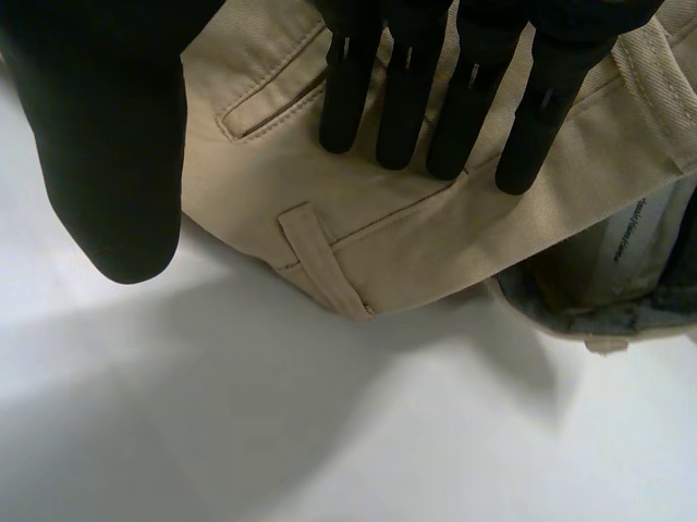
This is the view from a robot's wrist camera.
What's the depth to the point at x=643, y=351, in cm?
32.7 centimeters

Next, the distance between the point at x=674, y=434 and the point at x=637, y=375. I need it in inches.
1.6 inches

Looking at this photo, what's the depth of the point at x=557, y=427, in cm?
19.9 centimeters

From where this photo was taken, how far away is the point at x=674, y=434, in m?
0.268 meters

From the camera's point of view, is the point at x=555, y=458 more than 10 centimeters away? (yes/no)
yes

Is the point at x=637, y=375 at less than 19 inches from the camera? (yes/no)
yes

